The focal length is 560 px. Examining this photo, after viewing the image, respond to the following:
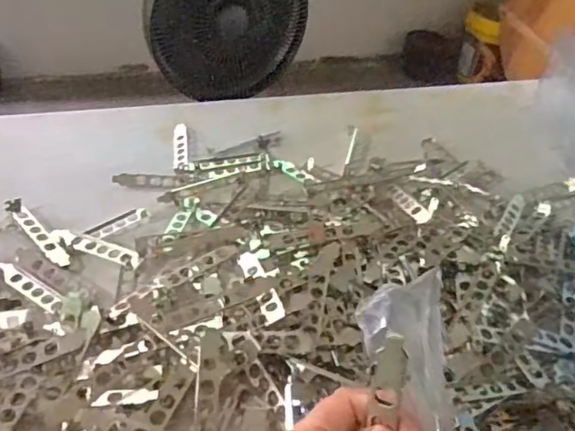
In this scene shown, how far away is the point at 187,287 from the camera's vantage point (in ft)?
1.876

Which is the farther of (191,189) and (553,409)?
(191,189)

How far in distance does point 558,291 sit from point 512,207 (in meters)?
0.131

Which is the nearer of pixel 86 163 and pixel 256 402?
pixel 256 402

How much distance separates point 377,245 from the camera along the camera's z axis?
0.619m

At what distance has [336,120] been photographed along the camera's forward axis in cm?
88.8

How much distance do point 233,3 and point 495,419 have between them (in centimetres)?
95.8

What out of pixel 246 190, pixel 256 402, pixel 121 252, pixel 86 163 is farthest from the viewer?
pixel 86 163

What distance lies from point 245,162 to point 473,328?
14.43 inches

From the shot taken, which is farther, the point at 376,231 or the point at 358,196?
the point at 358,196

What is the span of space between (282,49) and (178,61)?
23.6 centimetres

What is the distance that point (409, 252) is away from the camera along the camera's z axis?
0.609 metres

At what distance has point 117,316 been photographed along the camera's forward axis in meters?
0.521

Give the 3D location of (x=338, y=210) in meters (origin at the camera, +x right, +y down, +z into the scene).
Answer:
(0.060, -0.006, 0.657)

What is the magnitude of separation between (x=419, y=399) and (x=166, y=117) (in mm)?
629

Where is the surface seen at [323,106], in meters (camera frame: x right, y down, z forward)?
(0.061, -0.185, 0.939)

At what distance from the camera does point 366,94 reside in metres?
0.990

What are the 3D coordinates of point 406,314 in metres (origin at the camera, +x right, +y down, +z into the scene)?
(0.073, 0.061, 0.346)

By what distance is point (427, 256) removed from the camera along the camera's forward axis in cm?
60.1

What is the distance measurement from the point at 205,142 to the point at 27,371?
0.428 metres

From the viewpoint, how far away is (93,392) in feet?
1.507

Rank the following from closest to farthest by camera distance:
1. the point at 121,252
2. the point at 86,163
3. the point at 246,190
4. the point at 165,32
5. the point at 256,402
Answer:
the point at 256,402, the point at 121,252, the point at 246,190, the point at 86,163, the point at 165,32

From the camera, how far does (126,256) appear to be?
1.938 ft
